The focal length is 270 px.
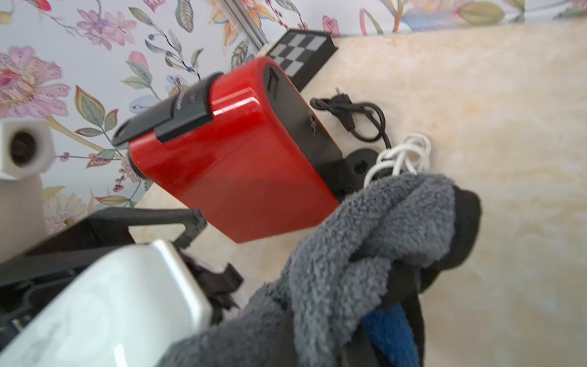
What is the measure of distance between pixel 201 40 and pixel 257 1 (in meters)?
0.177

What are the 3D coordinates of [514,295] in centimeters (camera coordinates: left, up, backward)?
(-18.7, -8.8, -21.8)

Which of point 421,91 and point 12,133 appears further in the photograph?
point 421,91

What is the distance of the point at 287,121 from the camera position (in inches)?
10.45

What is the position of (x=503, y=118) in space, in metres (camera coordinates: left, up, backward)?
(-0.249, 0.072, -0.288)

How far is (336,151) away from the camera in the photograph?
380 mm

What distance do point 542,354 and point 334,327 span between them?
0.233 meters

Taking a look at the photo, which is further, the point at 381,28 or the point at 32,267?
the point at 381,28

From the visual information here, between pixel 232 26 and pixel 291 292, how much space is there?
0.817 m

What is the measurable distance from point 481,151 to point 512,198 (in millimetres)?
61

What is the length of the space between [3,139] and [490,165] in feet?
1.277

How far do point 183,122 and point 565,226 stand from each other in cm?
35.8

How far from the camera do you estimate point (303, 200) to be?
0.315 metres

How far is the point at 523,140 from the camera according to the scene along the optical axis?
0.265 meters

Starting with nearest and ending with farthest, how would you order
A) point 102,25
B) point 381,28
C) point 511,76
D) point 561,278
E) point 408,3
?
point 561,278, point 511,76, point 408,3, point 381,28, point 102,25

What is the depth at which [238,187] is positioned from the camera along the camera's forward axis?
31.0 centimetres

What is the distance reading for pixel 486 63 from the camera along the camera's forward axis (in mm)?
334

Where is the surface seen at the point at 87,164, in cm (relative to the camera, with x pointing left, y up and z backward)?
(45.5, 4.3, -63.9)

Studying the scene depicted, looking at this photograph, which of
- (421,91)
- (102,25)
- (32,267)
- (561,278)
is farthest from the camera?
(102,25)

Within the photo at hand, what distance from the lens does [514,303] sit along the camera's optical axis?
0.216 m

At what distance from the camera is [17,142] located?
0.553 feet

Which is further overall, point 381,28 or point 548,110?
point 381,28

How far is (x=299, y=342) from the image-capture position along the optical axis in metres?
0.068
